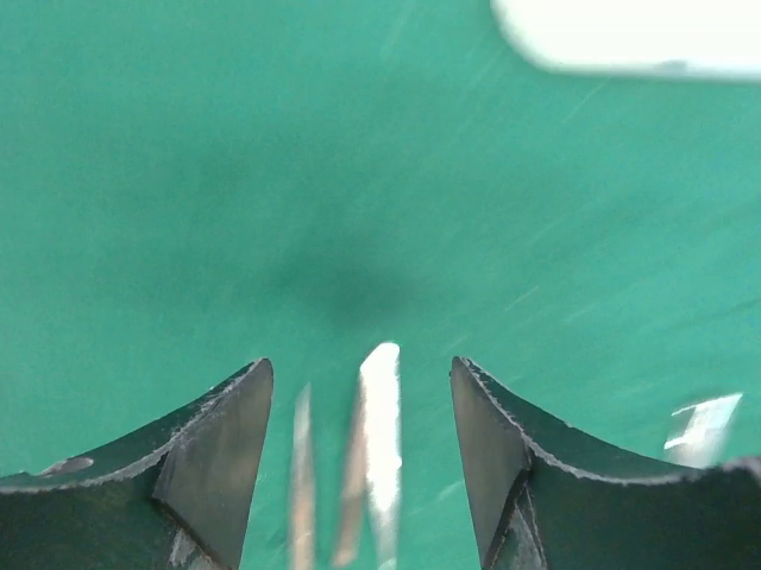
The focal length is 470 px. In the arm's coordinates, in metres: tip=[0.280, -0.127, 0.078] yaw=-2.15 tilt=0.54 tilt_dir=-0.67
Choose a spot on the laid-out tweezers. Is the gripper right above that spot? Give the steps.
Laid-out tweezers: at (373, 450)
Going straight down, the gripper lands at: (360, 305)
Error right in the image ≈ 0.007 m
Error up in the image ≈ -0.076 m
Image right, in the arm's axes = (cos(yaw), sin(yaw)) = (cos(-2.15), sin(-2.15)) = (-0.547, -0.837)
Image up, in the arm's axes = (-sin(yaw), cos(yaw)) = (0.837, -0.547)
Move = error right × image right + error up × image up = 0.007 × (-0.547, -0.837) + (-0.076) × (0.837, -0.547) = (-0.067, 0.036) m
Target = tip + move = (0.280, -0.127) + (-0.067, 0.036) = (0.213, -0.091) m
Distance to move = √((-0.067)² + 0.036²) = 0.076 m
Lined up (within 0.02 m)? 0.076 ≥ 0.02, so no
